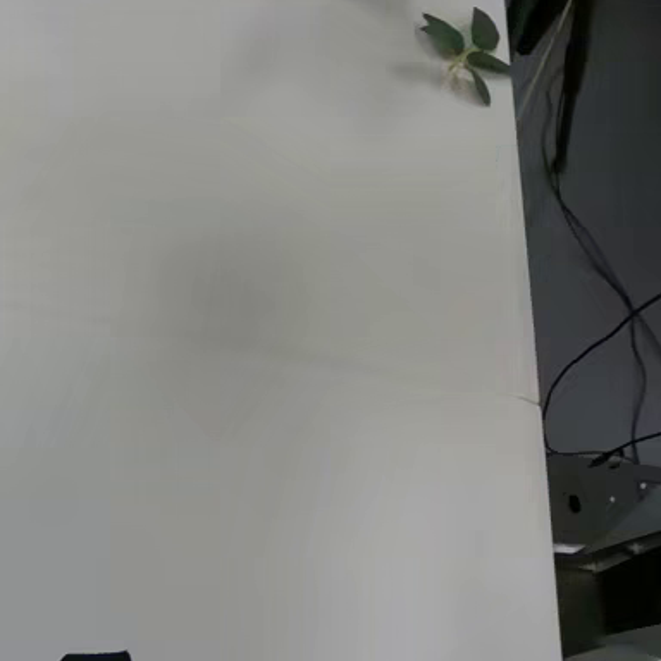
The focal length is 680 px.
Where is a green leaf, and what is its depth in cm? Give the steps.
Pixel: (443, 37)
Edges: (423, 15), (460, 51)
Apparent size = sqrt((460 - 423)^2 + (51 - 15)^2) = 52 px
Physical size ≈ 5.3 cm
Distance from the camera = focal length * physical size / apparent size = 680 * 5.3 / 52 = 69.3 cm
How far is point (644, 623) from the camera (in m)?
0.688
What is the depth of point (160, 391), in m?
0.382
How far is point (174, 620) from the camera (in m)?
0.321
